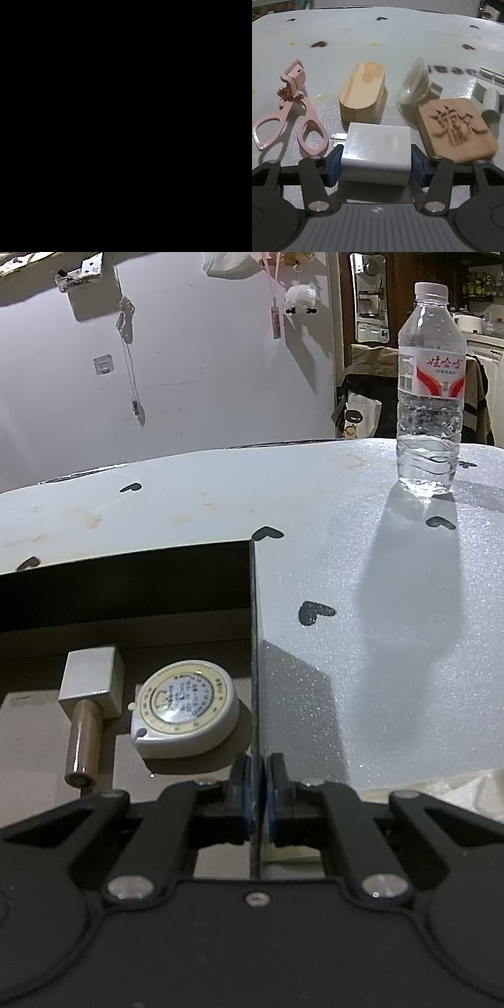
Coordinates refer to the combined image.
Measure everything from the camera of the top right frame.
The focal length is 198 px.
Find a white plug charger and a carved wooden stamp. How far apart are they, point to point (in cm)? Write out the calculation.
White plug charger: at (377, 156), depth ≈ 12.5 cm
Carved wooden stamp: at (455, 128), depth ≈ 17.0 cm
Gap in the image plane ≈ 7.3 cm
Depth gap = 17.0 - 12.5 = 4.5 cm
Distance = sqrt(gap in the image plane^2 + depth gap^2) = sqrt(7.3^2 + 4.5^2) = 8.6 cm
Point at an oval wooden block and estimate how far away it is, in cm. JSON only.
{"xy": [363, 92], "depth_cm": 19.9}
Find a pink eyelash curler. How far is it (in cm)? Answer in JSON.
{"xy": [282, 114], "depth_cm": 18.0}
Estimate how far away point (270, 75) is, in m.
0.269
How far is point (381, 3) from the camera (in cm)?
118.8
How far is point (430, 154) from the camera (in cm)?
16.2
